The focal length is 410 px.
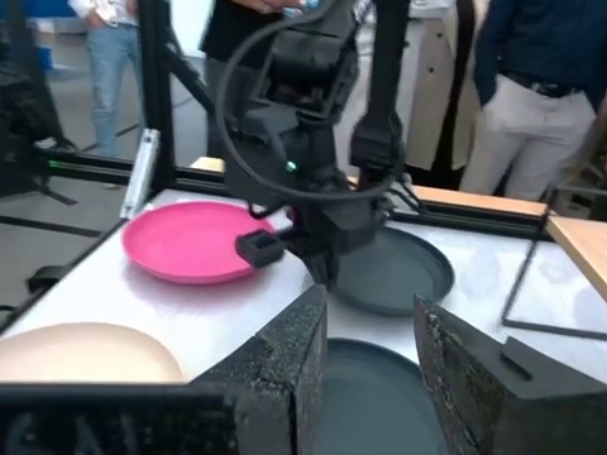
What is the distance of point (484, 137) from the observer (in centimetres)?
172.6

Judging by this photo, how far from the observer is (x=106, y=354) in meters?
0.384

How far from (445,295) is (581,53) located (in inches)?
54.25

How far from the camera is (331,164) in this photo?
15.35 inches

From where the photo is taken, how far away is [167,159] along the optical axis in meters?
0.728

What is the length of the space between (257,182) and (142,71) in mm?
427

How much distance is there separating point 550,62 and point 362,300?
4.648 feet

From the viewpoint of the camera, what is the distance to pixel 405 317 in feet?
1.602

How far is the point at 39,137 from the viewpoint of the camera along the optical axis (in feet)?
2.465

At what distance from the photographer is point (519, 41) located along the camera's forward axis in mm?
1461

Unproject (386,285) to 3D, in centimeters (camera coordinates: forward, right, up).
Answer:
(53.9, 11.0, -7.6)

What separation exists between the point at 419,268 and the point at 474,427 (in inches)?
20.64

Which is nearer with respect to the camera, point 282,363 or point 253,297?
point 282,363

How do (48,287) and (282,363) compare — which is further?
(48,287)

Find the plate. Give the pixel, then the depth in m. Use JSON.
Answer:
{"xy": [405, 273], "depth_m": 0.561}

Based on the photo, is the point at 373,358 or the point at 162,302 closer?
the point at 373,358

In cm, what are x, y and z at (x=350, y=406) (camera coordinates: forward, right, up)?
(36.0, 4.2, -15.8)

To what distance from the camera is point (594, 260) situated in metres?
0.348
